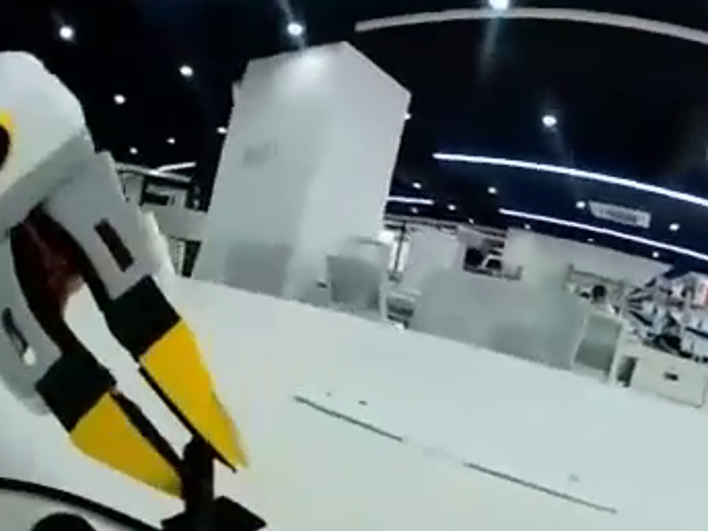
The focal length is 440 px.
Query: Looking at this photo, is point (663, 215) farther from the camera than point (503, 89)?
A. No B. Yes
Result: B
Query: From the camera's point of view, which is nearer: point (562, 165) or point (392, 52)?
A. point (562, 165) B. point (392, 52)
Result: B
Query: how far point (562, 165) from point (392, 52)
A. 4.67 metres B. 2.54 metres C. 1.39 metres
Result: B
Query: Is point (105, 375) more than 0.2 metres from where the picture was taken?
A. No B. Yes
Result: A
Query: the depth at point (62, 402)?
A. 0.11 metres B. 0.23 metres
Result: A
Query: Roughly how far is point (105, 375) from point (663, 215) in the actual scene?
A. 5.89 metres B. 3.51 metres
Result: A
